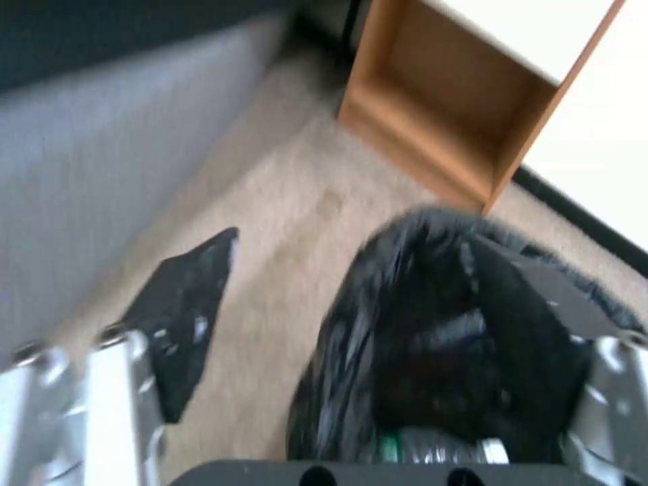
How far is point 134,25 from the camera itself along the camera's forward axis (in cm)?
30.4

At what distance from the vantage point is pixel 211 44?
0.43 meters

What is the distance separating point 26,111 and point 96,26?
76 millimetres

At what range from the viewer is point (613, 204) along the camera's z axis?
892mm

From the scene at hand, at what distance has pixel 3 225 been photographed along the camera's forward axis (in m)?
0.24

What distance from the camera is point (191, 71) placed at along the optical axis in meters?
0.41

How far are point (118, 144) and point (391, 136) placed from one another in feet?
1.91

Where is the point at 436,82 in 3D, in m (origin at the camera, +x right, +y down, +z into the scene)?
(0.302, -0.335, 0.887)

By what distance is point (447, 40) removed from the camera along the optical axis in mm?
842

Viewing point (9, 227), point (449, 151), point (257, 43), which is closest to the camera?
point (9, 227)

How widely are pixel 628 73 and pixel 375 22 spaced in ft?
2.04

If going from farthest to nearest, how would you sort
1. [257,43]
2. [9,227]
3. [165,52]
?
1. [257,43]
2. [165,52]
3. [9,227]

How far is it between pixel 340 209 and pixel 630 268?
2.890ft

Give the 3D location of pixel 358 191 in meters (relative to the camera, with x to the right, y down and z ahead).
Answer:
(0.068, -0.085, 0.674)

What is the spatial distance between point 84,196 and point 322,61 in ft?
2.52

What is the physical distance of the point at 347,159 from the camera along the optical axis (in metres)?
0.72

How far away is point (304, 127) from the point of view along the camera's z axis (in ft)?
2.41

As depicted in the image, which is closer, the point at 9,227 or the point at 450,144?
the point at 9,227

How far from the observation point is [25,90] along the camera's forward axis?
0.801 ft

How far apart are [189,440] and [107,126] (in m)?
0.24

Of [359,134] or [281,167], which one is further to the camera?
[359,134]

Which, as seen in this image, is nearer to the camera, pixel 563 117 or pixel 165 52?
pixel 165 52

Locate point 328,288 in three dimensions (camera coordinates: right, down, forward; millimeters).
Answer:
(5, 49, 509)
